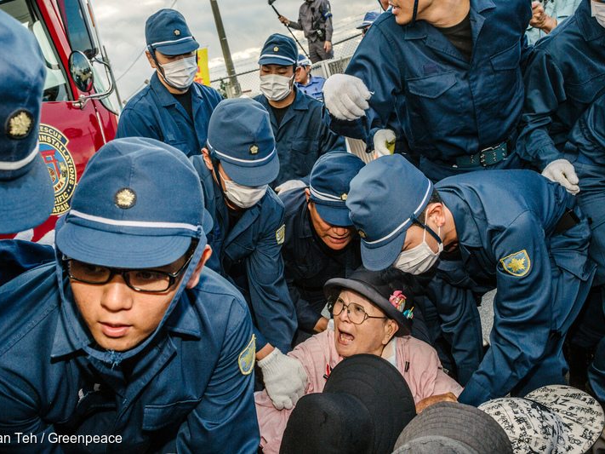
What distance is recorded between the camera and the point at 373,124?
9.04 ft

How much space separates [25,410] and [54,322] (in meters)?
0.28

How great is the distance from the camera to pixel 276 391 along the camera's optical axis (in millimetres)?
2536

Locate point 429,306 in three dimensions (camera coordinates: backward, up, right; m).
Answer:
(-3.03, -0.49, 0.78)

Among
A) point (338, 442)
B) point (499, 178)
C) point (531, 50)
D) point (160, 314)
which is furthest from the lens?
point (531, 50)

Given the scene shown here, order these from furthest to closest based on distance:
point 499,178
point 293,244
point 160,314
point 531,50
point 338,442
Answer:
1. point 293,244
2. point 531,50
3. point 499,178
4. point 338,442
5. point 160,314

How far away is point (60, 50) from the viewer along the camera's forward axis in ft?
10.6

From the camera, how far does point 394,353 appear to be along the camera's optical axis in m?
2.69

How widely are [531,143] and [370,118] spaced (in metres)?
0.90

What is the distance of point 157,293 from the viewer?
137 centimetres

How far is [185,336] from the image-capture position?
1704 mm

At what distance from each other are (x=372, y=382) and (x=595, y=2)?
2.11 metres

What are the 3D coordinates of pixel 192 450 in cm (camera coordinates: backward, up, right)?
(-185, -84, -41)

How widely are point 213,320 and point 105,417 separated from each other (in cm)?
55

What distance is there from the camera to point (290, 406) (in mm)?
2553

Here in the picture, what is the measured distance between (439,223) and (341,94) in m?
0.81

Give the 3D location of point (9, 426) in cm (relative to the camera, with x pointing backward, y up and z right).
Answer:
(-149, -60, -88)

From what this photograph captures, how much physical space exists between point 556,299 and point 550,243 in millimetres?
291

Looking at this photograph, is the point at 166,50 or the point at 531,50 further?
the point at 166,50

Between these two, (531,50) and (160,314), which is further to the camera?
(531,50)

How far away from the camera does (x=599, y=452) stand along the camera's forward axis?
8.32 feet

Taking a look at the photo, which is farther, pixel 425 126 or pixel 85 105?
pixel 85 105

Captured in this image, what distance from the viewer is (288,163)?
4.58 metres
